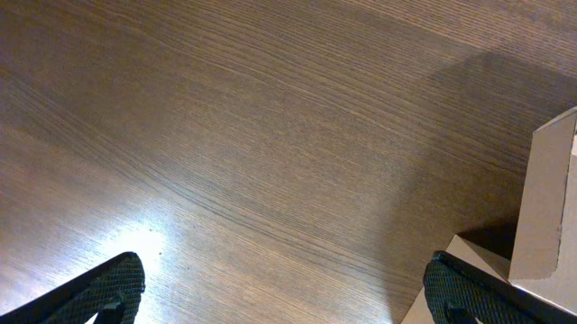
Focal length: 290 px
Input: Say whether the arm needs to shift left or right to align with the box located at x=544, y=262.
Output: right
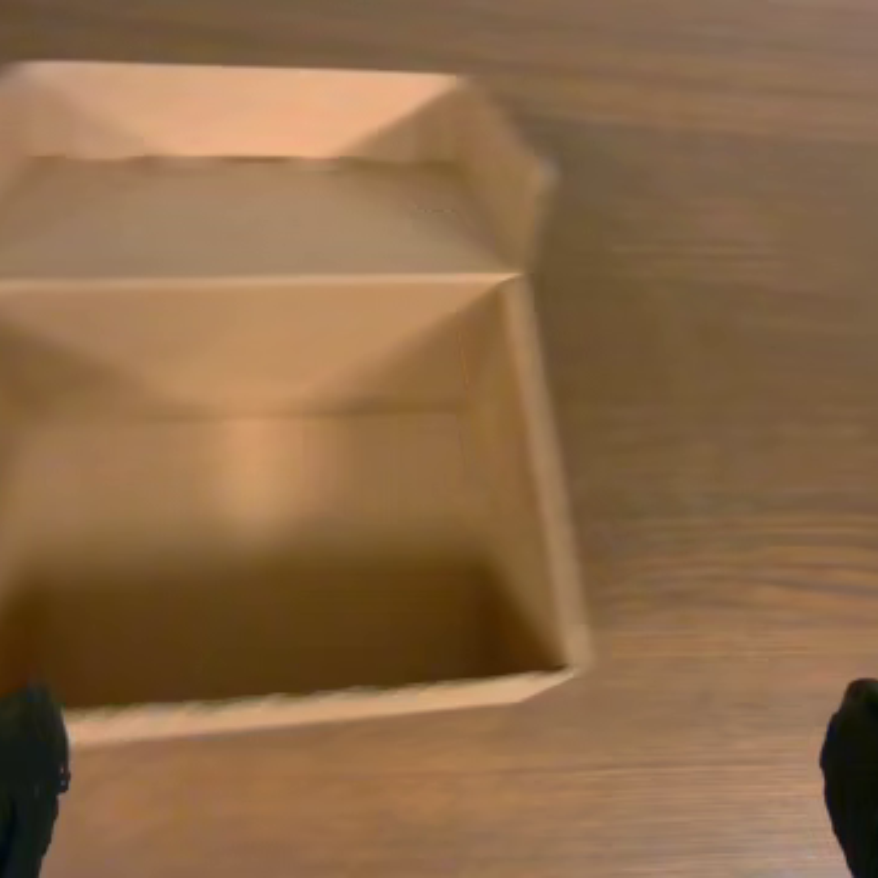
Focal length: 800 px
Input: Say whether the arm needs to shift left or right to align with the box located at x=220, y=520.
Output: left
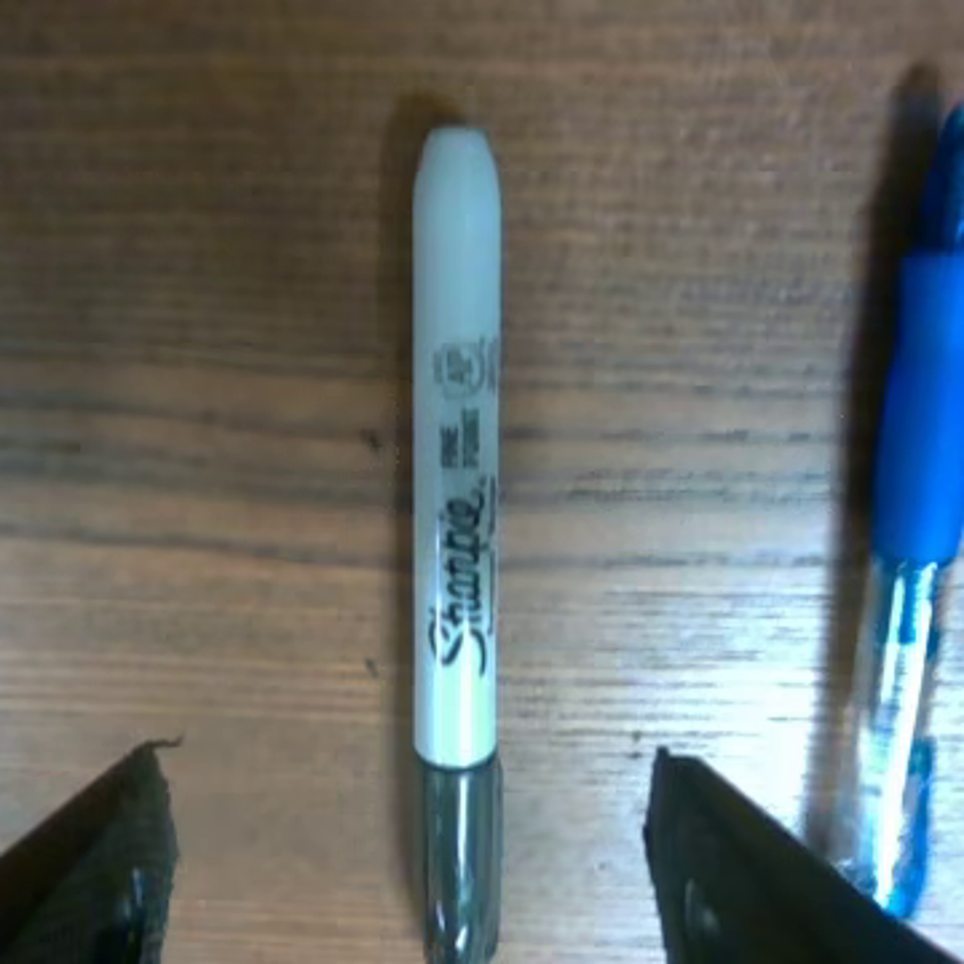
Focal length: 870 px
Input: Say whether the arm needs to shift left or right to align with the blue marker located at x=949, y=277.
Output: right
